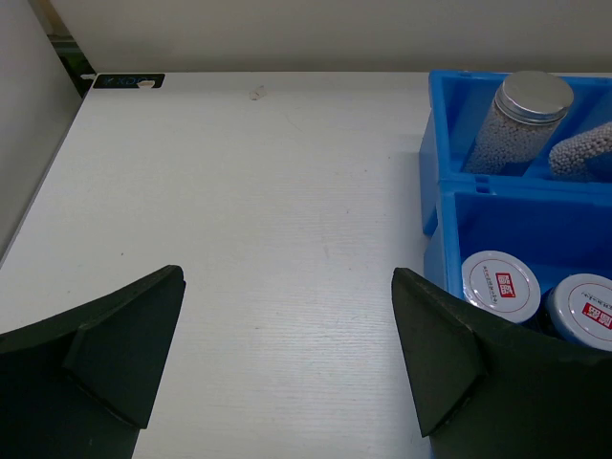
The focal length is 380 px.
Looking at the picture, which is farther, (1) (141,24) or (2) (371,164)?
(1) (141,24)

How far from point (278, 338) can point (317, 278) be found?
0.249 ft

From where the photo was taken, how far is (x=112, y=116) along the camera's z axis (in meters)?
0.547

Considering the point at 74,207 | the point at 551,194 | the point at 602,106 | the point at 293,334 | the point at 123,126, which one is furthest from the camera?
the point at 123,126

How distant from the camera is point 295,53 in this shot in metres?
0.571

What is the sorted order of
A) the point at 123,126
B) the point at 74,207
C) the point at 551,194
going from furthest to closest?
the point at 123,126
the point at 74,207
the point at 551,194

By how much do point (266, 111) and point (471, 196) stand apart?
0.324 metres

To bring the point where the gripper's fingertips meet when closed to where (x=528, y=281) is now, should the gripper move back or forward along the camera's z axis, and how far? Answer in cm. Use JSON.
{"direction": "forward", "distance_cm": 13.9}

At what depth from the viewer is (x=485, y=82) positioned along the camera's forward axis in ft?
1.293

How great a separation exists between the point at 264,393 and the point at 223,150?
310 mm

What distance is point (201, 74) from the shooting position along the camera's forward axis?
587 millimetres

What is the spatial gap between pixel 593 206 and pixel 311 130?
0.329 metres

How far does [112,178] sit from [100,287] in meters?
0.154

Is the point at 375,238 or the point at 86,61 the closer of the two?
the point at 375,238

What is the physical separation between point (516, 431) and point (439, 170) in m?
0.297

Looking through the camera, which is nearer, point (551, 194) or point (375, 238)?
point (551, 194)

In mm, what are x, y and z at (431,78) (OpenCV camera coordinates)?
(142, -164, 398)

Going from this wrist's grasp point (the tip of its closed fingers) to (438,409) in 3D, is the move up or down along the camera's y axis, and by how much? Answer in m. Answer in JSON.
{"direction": "down", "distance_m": 0.030}

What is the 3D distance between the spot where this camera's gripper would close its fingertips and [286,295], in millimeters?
251

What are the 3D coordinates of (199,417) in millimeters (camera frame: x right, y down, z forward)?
(-90, 167, 339)

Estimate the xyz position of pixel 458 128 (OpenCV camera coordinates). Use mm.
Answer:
(192, -126, 449)

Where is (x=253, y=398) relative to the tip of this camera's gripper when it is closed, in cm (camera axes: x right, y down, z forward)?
(-3.6, 13.6, 19.6)

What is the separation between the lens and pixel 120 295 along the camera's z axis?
10.9cm

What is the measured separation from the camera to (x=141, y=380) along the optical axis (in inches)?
4.46

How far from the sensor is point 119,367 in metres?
0.100

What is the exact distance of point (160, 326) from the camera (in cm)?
12.8

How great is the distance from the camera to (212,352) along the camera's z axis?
1.208 ft
